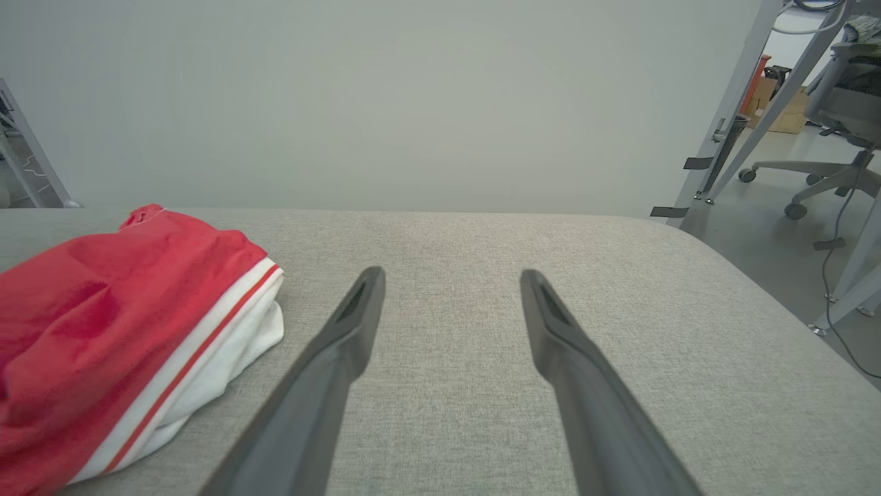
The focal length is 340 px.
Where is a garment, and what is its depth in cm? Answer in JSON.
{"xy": [104, 331], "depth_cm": 14.1}
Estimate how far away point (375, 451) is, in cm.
16.2
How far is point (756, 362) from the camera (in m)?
0.223
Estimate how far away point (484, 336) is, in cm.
22.5
